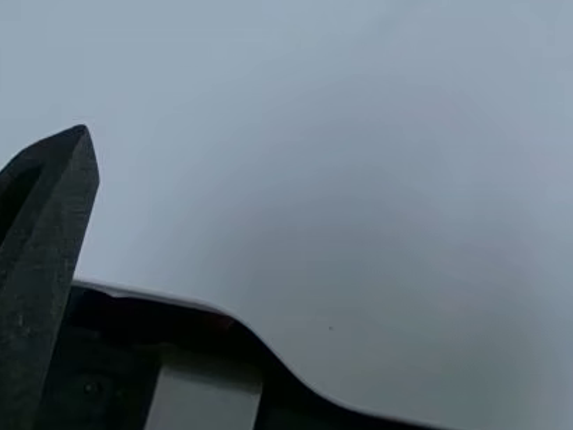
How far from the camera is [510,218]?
0.298 m

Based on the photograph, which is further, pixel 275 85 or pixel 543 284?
pixel 275 85

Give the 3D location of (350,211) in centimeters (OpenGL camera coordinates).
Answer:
(2.3, 0.1, -31.5)

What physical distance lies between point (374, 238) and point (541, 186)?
59 millimetres

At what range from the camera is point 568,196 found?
29.5cm

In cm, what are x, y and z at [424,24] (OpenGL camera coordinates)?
(5.1, 7.0, -32.7)

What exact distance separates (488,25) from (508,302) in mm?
101

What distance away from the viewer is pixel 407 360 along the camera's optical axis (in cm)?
29.5

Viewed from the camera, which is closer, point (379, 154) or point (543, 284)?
point (543, 284)

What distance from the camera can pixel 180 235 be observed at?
0.330 metres

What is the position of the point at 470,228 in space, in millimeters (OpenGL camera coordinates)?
(62, -4, -301)

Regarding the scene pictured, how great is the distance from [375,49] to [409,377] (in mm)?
119

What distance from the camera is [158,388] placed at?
42.3 cm

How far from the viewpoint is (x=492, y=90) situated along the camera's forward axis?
1.025 feet

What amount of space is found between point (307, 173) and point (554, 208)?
8.7cm

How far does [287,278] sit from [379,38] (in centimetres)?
9.4

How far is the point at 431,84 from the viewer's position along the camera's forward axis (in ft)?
1.048

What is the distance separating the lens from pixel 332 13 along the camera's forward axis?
0.338m

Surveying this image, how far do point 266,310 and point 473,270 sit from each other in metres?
0.072

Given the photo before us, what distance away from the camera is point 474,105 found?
313 millimetres
